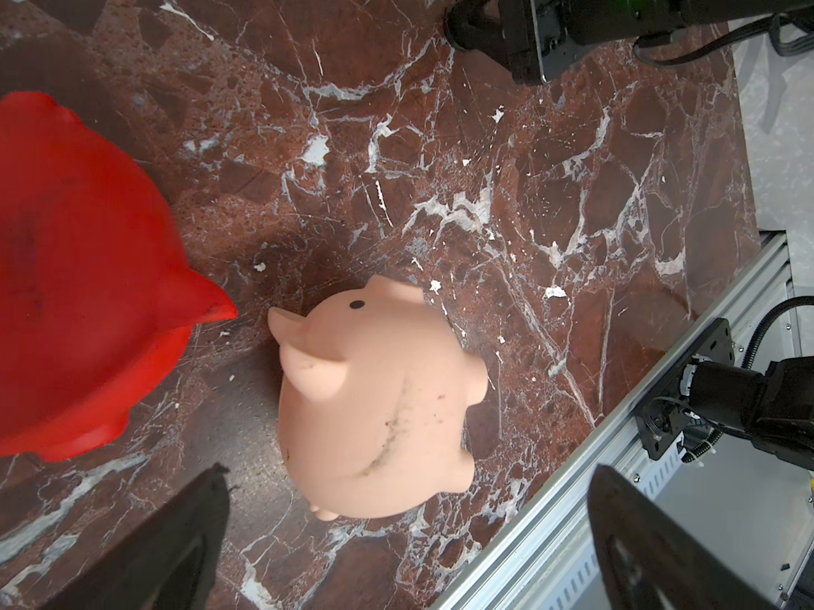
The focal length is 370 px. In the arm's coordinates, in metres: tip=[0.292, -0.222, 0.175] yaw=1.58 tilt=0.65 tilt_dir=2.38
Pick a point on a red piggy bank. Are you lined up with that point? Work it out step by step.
Red piggy bank: at (8, 290)
Going straight down, the gripper lands at: (323, 396)
Error right in the image ≈ -0.096 m
Error up in the image ≈ 0.047 m
Image right, in the arm's axes = (cos(yaw), sin(yaw)) = (cos(1.58), sin(1.58)) = (-0.009, 1.000)
Image up, in the arm's axes = (-sin(yaw), cos(yaw)) = (-1.000, -0.009)
Move = error right × image right + error up × image up = -0.096 × (-0.009, 1.000) + 0.047 × (-1.000, -0.009) = (-0.046, -0.096) m
New position = tip + move = (0.292, -0.222) + (-0.046, -0.096) = (0.246, -0.318) m
Length of the move = √((-0.046)² + (-0.096)²) = 0.106 m
Lined up (within 0.02 m)? 0.106 ≥ 0.02, so no
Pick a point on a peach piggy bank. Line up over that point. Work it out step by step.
Peach piggy bank: at (377, 417)
Going straight down, the gripper lands at: (323, 396)
Error right in the image ≈ 0.022 m
Error up in the image ≈ -0.009 m
Image right, in the arm's axes = (cos(yaw), sin(yaw)) = (cos(1.58), sin(1.58)) = (-0.009, 1.000)
Image up, in the arm's axes = (-sin(yaw), cos(yaw)) = (-1.000, -0.009)
Move = error right × image right + error up × image up = 0.022 × (-0.009, 1.000) + (-0.009) × (-1.000, -0.009) = (0.009, 0.022) m
New position = tip + move = (0.292, -0.222) + (0.009, 0.022) = (0.301, -0.200) m
Length of the move = √(0.009² + 0.022²) = 0.024 m
Lined up already (within 0.02 m)? 0.024 ≥ 0.02, so no
